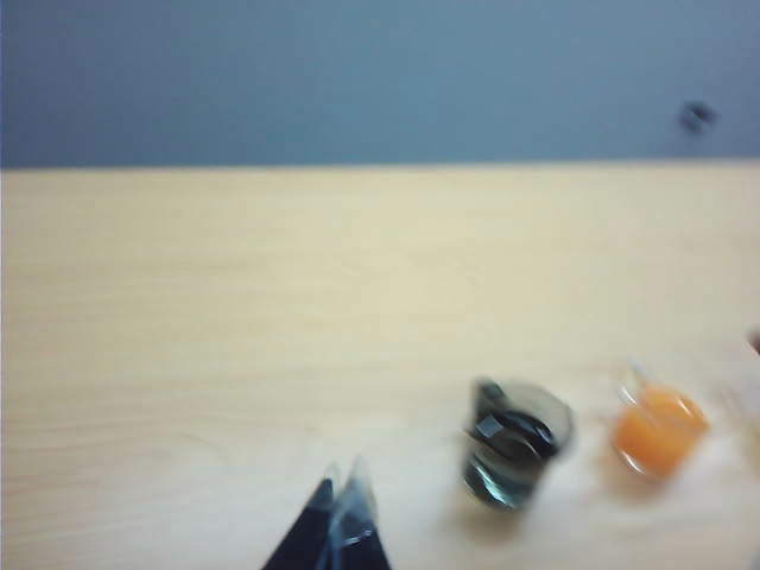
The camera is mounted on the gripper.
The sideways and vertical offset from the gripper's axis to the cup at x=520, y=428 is 8.4 cm to the right and 14.7 cm down.
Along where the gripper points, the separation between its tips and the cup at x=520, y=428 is 17.3 cm.
